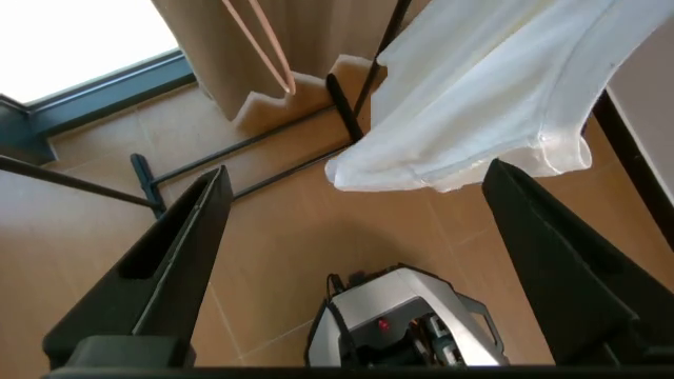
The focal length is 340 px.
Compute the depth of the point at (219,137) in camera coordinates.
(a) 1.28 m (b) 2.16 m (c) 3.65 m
a
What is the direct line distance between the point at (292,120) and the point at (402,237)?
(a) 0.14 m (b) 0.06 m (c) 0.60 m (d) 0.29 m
c
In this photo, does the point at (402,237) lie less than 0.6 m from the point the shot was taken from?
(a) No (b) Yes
a
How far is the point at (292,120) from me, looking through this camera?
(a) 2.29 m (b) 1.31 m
b
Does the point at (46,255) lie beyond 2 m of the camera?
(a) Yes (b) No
b
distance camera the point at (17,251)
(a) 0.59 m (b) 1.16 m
b
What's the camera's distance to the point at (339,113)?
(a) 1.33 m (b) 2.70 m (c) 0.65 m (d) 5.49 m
a
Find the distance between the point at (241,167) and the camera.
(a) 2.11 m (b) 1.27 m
b
